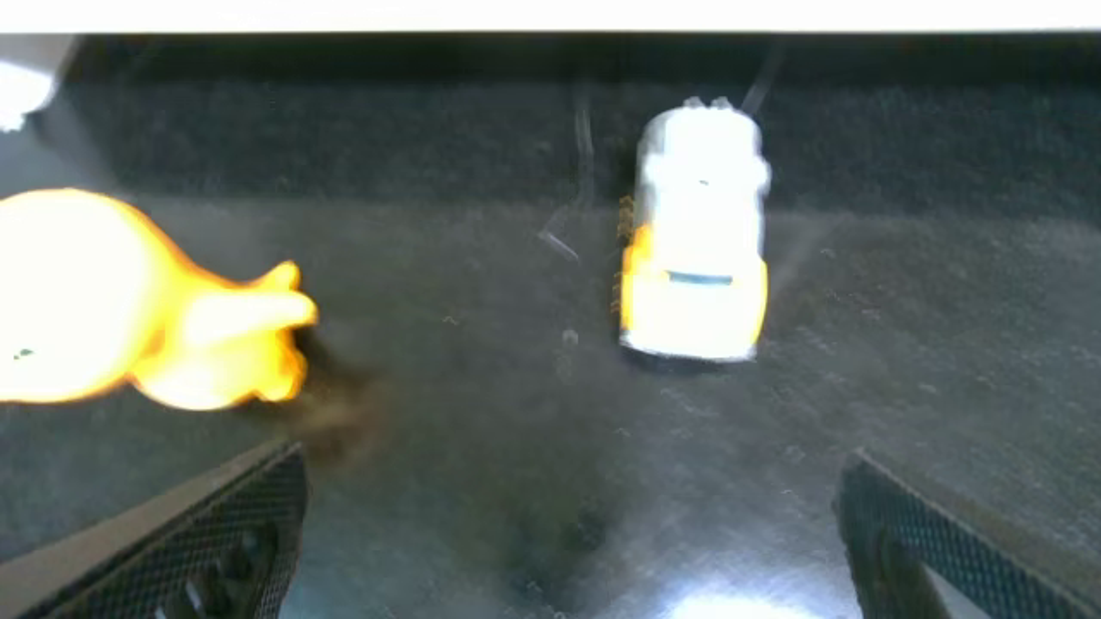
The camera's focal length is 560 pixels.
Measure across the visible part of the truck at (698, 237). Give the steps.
Actual size ≈ 11.6 cm
Edge pixels: (686, 357), (712, 103)
Size in the image = √((712 - 686)² + (357 - 103)²) = 255 px
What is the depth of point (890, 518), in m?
0.082
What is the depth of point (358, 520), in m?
0.260
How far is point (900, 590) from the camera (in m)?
0.082
